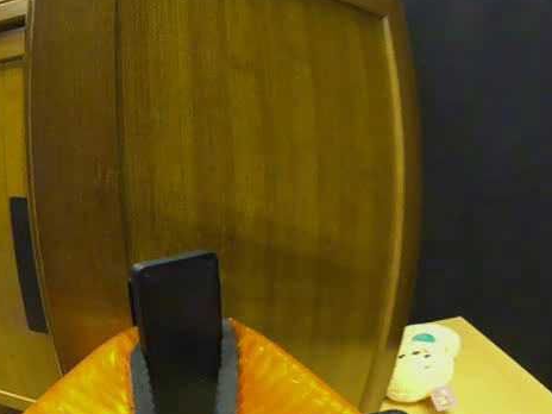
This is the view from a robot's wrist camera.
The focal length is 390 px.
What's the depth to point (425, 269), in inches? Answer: 30.4 in.
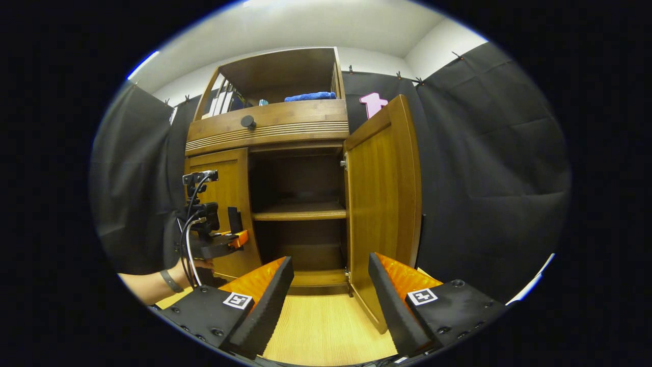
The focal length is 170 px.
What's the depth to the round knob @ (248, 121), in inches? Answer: 16.1 in.
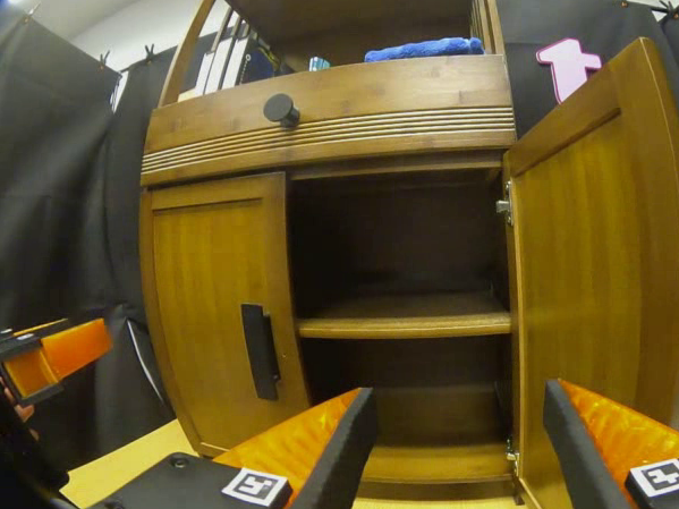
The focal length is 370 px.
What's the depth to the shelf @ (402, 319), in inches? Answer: 19.3 in.
